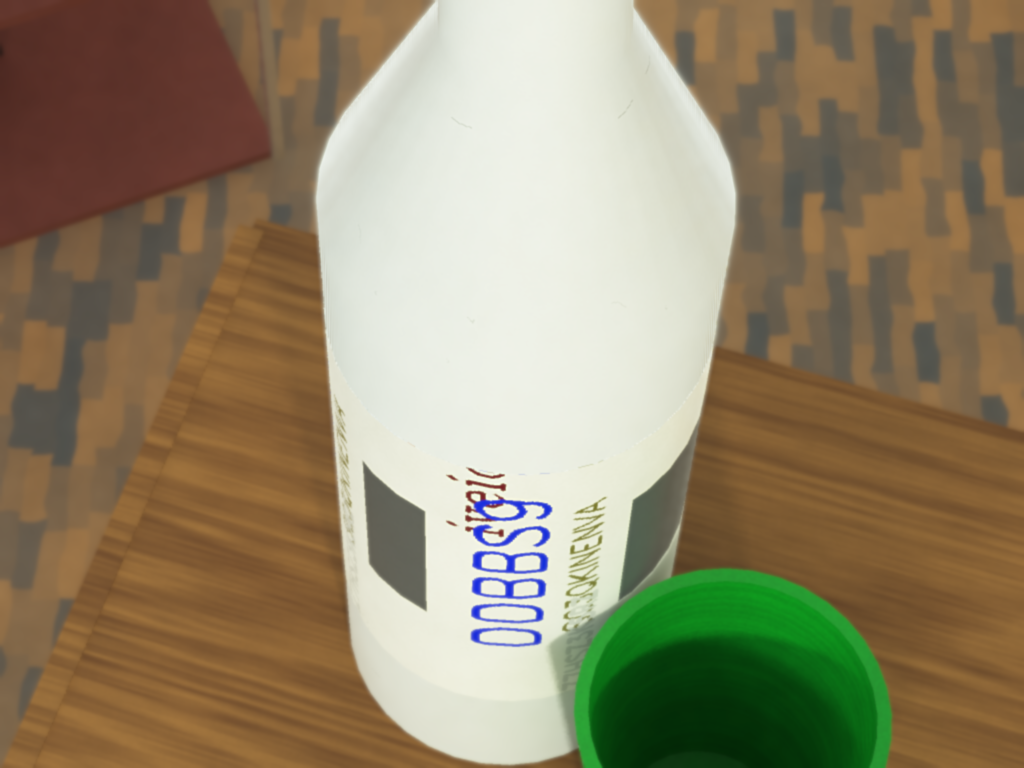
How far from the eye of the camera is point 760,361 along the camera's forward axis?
65.4cm

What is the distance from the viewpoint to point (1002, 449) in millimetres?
642

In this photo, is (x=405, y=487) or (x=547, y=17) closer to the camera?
(x=547, y=17)

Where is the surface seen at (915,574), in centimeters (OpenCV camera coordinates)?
(10.0, 4.7, 62.5)

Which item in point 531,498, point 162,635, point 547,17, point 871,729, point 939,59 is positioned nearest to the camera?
point 547,17

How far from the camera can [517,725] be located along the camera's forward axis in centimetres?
57.6

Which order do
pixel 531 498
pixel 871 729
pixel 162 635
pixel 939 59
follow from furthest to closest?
pixel 939 59 → pixel 162 635 → pixel 871 729 → pixel 531 498

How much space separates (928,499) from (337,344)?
21.8 centimetres

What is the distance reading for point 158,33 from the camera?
82.06 inches

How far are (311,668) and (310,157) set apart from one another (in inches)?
57.36

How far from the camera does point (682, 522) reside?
63.0 cm

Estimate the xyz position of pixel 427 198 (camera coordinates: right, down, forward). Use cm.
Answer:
(-1.4, -3.1, 42.0)

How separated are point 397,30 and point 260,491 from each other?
4.945ft

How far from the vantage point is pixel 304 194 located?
2021mm

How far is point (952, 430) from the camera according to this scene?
645 millimetres

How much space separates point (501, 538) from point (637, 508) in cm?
2.8

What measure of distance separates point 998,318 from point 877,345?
10.1 centimetres

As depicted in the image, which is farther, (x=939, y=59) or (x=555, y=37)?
(x=939, y=59)

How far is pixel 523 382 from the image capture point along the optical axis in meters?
0.44

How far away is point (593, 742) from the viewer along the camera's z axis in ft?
1.73

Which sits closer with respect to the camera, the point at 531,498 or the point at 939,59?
the point at 531,498

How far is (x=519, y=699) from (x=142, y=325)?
143.0 centimetres

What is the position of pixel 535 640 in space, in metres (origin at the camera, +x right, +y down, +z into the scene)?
(0.005, 0.054, 0.534)
